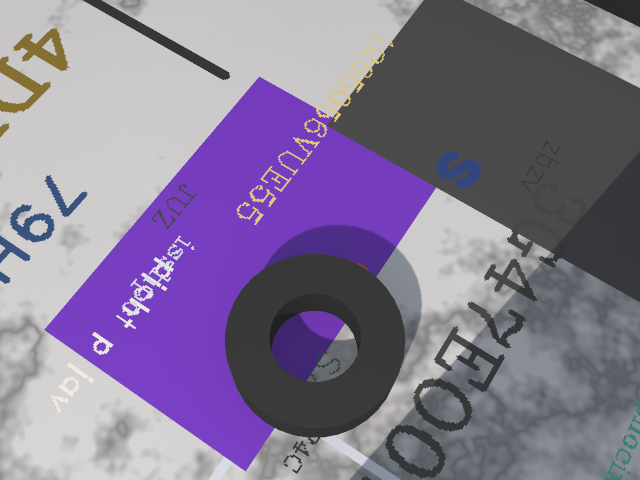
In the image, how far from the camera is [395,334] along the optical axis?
257 mm

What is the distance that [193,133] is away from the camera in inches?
12.29

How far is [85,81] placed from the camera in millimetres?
322

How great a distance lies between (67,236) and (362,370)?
0.425ft

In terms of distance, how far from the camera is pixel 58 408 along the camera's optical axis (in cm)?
26.4

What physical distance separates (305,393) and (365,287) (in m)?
0.044

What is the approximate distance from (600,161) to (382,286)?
11.7 centimetres

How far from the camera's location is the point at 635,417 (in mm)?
266

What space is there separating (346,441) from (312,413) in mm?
23

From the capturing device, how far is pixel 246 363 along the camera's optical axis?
0.827 feet

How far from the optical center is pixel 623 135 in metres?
0.316

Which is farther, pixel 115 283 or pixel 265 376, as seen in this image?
pixel 115 283

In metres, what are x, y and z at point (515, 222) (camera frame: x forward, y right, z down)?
(0.297, 0.079, -0.007)

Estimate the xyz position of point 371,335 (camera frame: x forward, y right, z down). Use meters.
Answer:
(0.257, 0.018, 0.033)

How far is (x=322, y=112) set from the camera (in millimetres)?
318

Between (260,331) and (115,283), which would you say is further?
(115,283)

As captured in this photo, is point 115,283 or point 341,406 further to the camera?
point 115,283

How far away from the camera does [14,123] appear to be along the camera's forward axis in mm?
313

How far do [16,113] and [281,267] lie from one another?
0.141m

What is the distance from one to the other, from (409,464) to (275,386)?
0.182 feet

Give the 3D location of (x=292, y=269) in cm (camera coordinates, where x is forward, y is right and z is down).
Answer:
(26.7, -1.0, 1.1)
